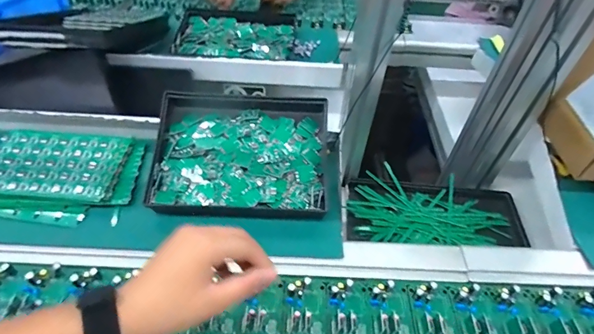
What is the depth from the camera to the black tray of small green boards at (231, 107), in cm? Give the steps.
Edges: (147, 184), (327, 194)
Physical size across the line of sight ~ 24.7 cm
Size in pixels = sqrt((327 - 147)**2 + (194 - 184)**2) = 180 px
Focal length ~ 380 px
Depth = focal length * physical size / size in pixels = 380 * 24.7 / 180 = 52.1 cm
